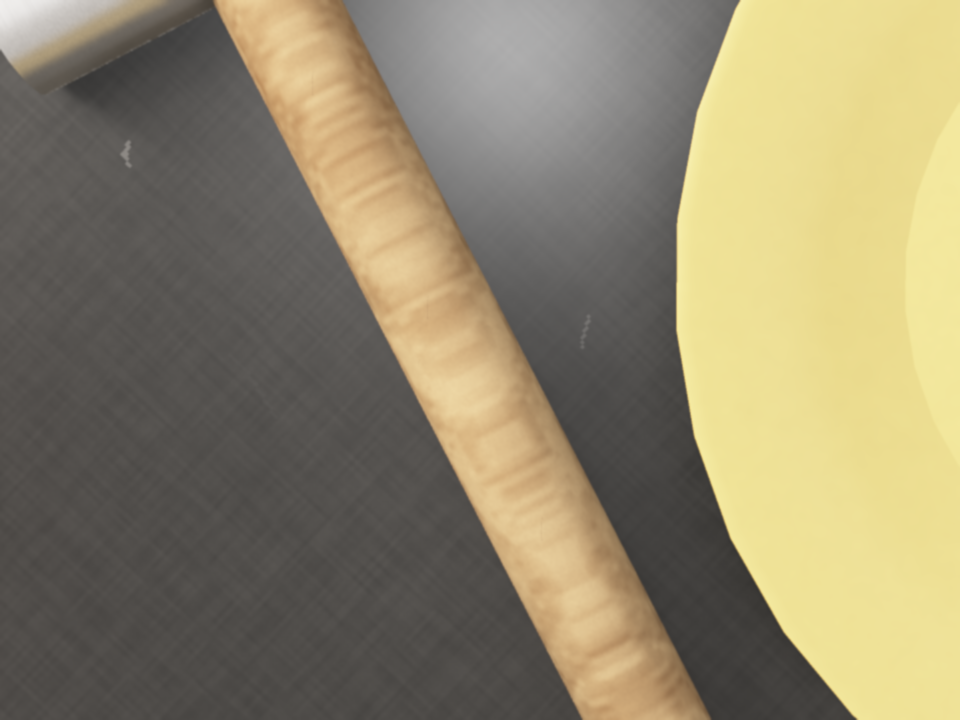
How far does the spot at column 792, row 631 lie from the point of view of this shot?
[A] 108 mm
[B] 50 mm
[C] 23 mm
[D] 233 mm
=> D
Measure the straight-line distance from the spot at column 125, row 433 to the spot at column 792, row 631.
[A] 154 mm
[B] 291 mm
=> A
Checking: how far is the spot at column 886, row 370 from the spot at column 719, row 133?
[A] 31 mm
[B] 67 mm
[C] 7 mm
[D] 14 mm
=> B
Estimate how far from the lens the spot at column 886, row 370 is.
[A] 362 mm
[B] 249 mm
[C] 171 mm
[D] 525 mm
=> B
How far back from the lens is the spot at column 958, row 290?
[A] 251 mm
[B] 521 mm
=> A
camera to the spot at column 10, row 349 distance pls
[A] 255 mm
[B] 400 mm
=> A
